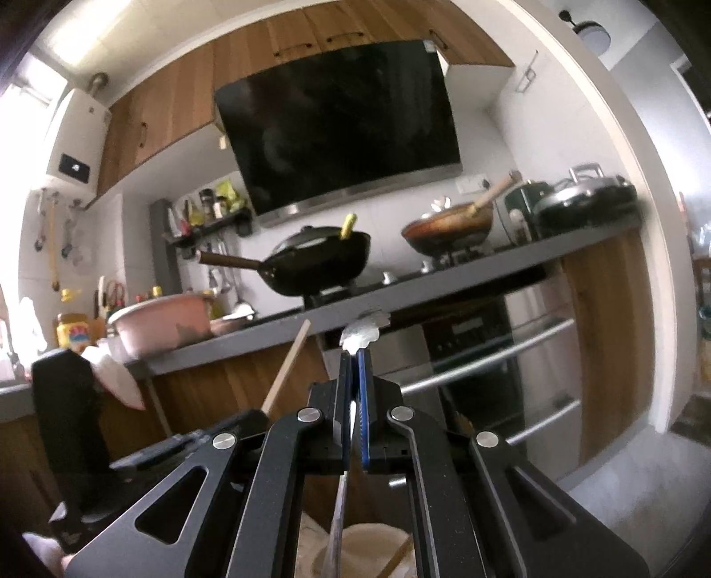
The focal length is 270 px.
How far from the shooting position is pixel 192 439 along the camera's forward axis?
164 mm

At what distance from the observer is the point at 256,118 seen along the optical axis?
821 mm

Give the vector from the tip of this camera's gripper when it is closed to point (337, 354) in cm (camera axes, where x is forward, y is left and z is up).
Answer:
(39.5, 3.7, -8.2)

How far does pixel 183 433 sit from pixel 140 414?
12.4cm

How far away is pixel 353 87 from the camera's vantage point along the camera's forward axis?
81.7 cm

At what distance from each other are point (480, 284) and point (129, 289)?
3.972 feet

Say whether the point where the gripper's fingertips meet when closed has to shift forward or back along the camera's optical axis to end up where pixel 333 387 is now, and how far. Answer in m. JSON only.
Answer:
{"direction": "back", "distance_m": 0.030}

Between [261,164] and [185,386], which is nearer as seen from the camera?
[185,386]

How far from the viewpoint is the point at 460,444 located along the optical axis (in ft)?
0.24

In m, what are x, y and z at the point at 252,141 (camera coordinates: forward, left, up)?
(0.874, 0.393, 0.579)

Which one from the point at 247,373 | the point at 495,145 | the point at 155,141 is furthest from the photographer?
the point at 495,145

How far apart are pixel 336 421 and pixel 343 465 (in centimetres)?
1.6

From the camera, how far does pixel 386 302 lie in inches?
19.52

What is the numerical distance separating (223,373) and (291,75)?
999mm

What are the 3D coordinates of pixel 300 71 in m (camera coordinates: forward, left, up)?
(0.745, 0.205, 0.813)

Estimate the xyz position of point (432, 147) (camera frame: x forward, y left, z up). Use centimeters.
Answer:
(98.4, -31.4, 60.3)

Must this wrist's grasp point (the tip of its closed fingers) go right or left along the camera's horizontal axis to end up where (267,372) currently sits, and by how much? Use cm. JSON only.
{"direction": "left", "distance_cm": 18.1}

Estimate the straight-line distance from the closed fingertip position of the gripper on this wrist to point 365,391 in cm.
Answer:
3.6

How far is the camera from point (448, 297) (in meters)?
0.57

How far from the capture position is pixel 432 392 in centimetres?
51.3

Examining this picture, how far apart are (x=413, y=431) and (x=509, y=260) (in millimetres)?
524

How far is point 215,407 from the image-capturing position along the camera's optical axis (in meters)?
0.53

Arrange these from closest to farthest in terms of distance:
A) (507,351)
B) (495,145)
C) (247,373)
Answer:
(507,351) < (247,373) < (495,145)

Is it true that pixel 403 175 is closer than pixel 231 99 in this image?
No

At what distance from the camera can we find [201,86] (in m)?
0.75

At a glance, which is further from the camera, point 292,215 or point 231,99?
point 292,215

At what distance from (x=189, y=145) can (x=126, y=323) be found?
738mm
